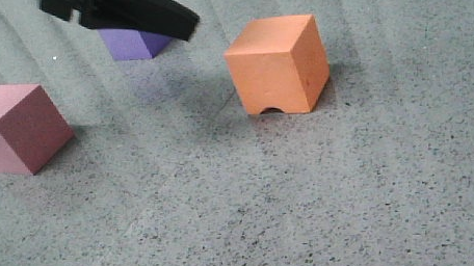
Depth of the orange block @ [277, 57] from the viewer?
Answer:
40.2 centimeters
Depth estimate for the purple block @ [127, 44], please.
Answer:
59.5 centimeters
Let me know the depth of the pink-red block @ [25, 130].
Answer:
45.5 centimeters
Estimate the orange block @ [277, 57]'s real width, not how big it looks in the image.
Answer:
8.6 centimeters
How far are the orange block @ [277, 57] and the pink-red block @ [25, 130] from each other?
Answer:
23.7 centimeters
